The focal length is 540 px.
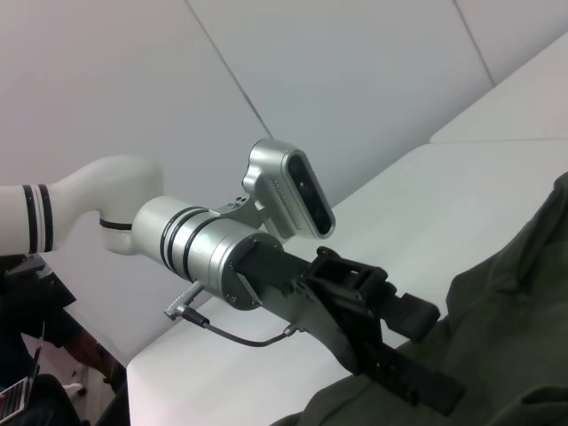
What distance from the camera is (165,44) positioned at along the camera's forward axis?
864mm

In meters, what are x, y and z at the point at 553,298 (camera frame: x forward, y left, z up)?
(0.391, -0.190, -0.060)

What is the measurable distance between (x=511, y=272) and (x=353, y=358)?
0.15m

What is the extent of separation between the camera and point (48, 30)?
2.633ft

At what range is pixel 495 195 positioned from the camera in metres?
0.63

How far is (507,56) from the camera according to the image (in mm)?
1027

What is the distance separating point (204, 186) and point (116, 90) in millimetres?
206

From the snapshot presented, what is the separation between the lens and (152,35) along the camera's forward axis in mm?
855

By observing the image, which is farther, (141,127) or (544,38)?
(544,38)

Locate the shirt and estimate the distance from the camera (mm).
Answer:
[507,328], 382 mm

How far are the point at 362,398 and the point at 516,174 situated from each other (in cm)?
37.1

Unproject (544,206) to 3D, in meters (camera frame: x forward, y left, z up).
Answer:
(0.458, -0.215, 0.008)

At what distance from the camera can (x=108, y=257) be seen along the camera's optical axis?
33.84 inches

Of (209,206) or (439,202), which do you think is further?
(209,206)

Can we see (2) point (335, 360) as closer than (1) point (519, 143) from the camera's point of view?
Yes

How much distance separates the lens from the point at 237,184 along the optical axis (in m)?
0.94

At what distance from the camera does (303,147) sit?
3.172 ft

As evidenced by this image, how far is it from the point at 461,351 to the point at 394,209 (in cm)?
40.0
